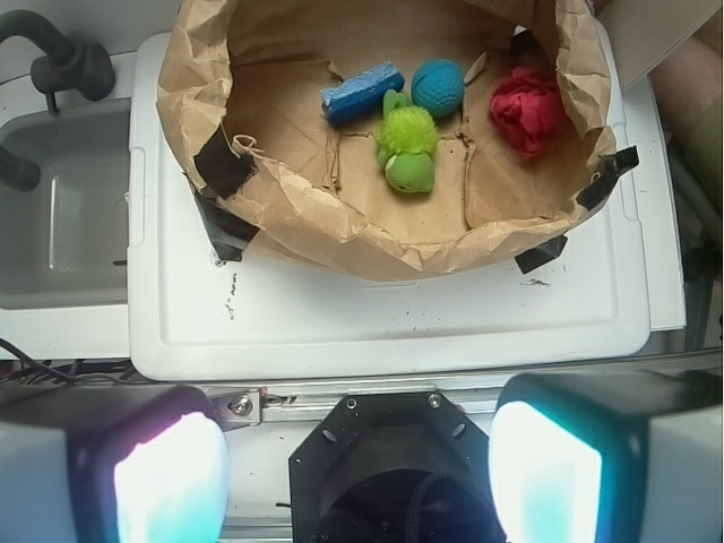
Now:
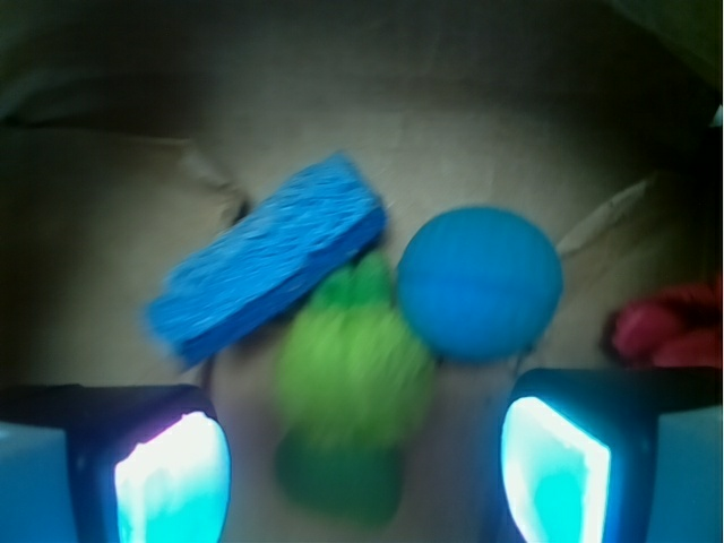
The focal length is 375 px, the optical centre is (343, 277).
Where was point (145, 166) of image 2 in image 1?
[295, 74]
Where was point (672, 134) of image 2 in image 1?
[500, 40]
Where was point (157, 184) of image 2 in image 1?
[302, 81]
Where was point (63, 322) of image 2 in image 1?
[260, 145]
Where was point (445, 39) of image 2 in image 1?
[412, 15]
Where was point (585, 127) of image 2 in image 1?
[467, 43]
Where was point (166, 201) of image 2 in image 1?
[307, 87]
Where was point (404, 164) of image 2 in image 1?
[402, 63]
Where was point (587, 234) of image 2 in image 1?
[473, 76]
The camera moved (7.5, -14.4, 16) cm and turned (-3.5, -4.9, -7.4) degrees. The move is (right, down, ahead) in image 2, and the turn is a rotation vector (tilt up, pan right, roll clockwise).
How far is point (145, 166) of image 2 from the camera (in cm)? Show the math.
In image 1: (295, 74)
Lens distortion: small
Without the rotation = (295, 74) rotated by (3.5, 4.9, 7.4) degrees = (355, 42)
Shift in x = 355 - 145 = 210 px
Pixels from centre = 355 - 343 = 12 px
Depth = (focal length × move right - pixels from centre × move ahead) / shift = (375 × 7.5 - 12 × 16) / 210 = (2812.5 - 192) / 210 = 2620.5 / 210 = 12.5 cm
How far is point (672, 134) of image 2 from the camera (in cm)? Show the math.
In image 1: (500, 40)
Lens distortion: too large to triangulate
Estimated depth ≈ 10.0 cm
